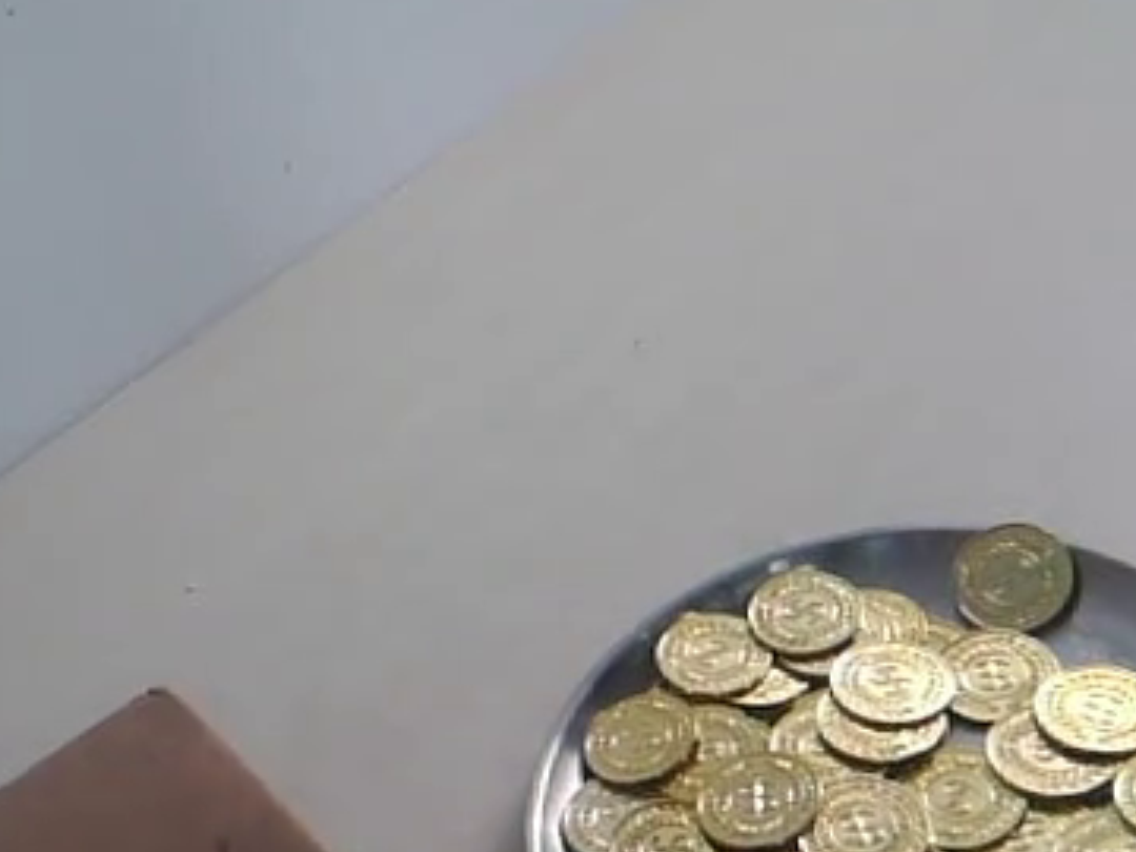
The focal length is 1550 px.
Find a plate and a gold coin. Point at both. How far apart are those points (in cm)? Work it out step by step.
Plate: pixel (1131, 620), depth ~ 44.5 cm
Gold coin: pixel (1011, 572), depth ~ 46.3 cm
Gap in the image plane ~ 3.1 cm
Depth gap = 46.3 - 44.5 = 1.8 cm
Distance = sqrt(gap in the image plane**2 + depth gap**2) = sqrt(3.1**2 + 1.8**2) = 3.6 cm
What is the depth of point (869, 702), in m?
0.445
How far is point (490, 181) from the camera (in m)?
0.774
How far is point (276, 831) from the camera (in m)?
0.334
